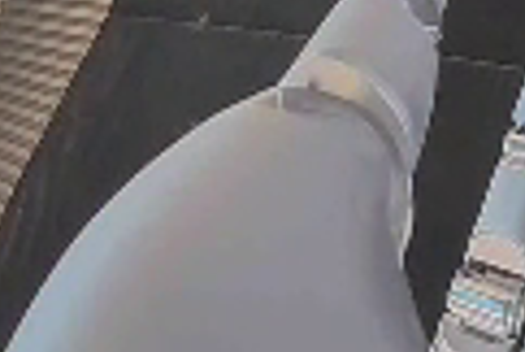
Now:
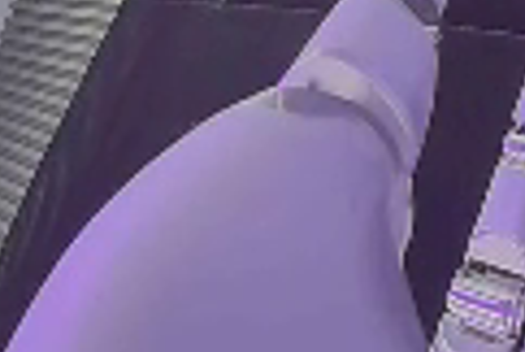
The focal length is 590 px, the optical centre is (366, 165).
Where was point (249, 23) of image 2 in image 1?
[229, 46]
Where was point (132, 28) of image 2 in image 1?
[113, 46]
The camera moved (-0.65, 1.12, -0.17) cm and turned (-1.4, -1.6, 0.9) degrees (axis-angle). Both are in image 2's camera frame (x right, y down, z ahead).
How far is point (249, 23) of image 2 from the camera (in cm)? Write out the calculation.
Match in image 1: (229, 46)
Lens distortion: too large to triangulate
Depth ≈ 97.7 cm
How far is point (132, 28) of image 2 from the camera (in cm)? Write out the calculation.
Match in image 1: (113, 46)
Lens distortion: too large to triangulate
Depth ≈ 109.7 cm
